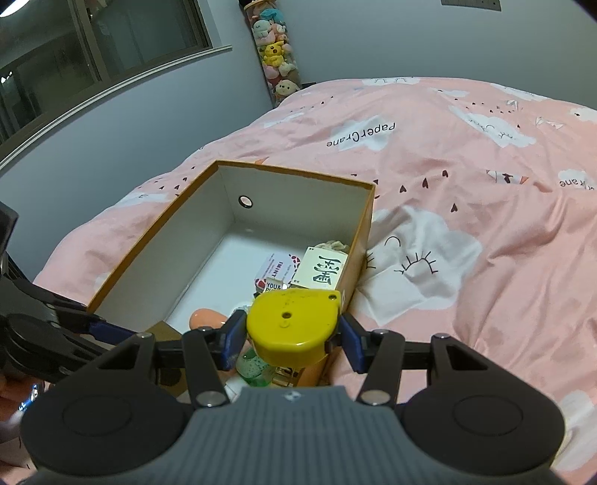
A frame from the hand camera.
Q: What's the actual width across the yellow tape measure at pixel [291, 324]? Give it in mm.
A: 42 mm.
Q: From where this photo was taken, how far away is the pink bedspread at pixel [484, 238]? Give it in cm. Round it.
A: 28 cm.
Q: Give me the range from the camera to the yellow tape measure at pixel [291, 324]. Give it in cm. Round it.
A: 13 cm.
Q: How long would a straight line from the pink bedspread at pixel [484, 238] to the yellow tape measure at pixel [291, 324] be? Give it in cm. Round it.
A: 28 cm.
